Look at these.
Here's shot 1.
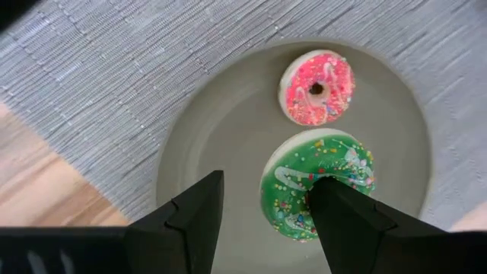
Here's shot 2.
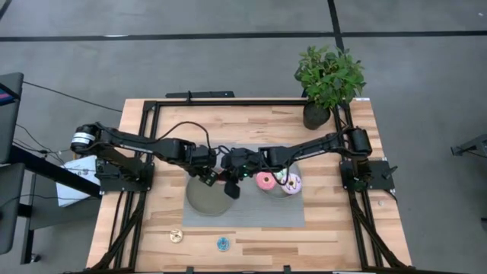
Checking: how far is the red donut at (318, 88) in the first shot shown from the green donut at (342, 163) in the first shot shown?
7.4 cm
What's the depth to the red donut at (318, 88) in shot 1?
15.7 cm
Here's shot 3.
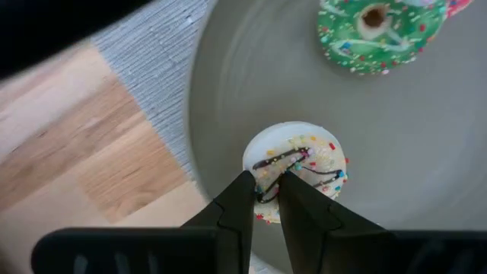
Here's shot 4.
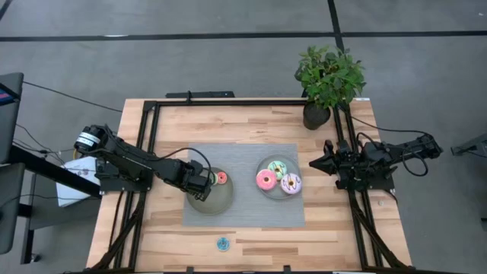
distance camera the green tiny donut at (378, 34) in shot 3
10.4 cm
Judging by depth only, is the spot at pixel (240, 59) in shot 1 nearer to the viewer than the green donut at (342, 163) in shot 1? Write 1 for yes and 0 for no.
0
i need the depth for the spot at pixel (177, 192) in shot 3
15.4 cm
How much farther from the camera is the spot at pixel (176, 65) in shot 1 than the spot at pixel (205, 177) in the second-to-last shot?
2.5 cm
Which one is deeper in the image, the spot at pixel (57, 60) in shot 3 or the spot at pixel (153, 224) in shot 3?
The spot at pixel (153, 224) in shot 3
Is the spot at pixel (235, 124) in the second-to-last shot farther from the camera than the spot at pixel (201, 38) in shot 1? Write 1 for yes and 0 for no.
0
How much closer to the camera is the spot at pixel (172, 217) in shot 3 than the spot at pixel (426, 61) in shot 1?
3.5 cm
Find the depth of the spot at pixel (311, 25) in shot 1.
17.1 cm
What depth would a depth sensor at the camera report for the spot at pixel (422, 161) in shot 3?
14.0 cm
